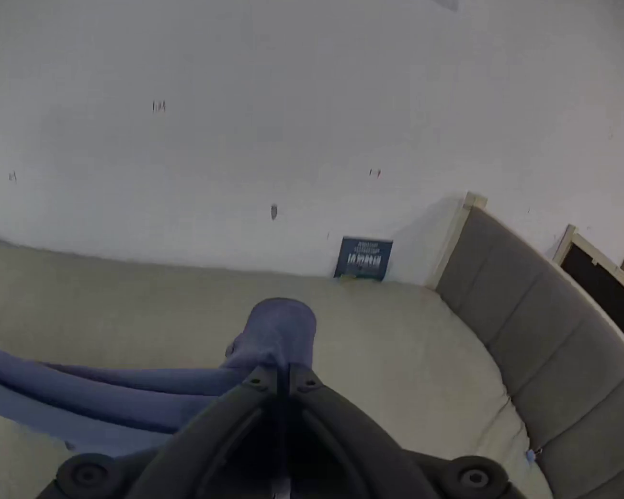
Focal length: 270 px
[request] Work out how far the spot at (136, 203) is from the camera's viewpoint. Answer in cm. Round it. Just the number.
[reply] 69
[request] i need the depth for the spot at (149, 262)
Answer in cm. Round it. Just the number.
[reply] 78
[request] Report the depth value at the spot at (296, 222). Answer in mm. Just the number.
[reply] 798
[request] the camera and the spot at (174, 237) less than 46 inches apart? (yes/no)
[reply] yes
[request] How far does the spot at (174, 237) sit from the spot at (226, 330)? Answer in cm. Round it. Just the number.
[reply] 37
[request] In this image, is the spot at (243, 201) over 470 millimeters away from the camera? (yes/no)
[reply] yes
